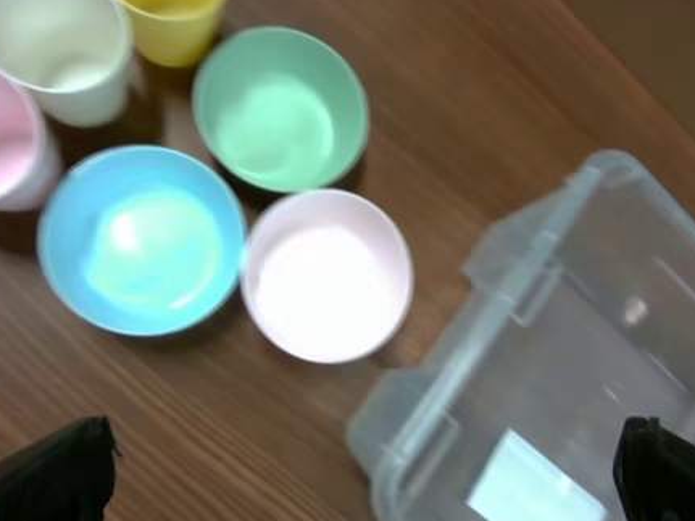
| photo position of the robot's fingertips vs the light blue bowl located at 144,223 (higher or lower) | lower |
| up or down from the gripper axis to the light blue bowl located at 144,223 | down |
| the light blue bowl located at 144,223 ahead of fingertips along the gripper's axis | 26.8 cm |
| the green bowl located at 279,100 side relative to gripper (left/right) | left |
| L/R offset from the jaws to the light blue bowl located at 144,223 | left by 15.7 cm |
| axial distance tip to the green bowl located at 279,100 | 35.1 cm |
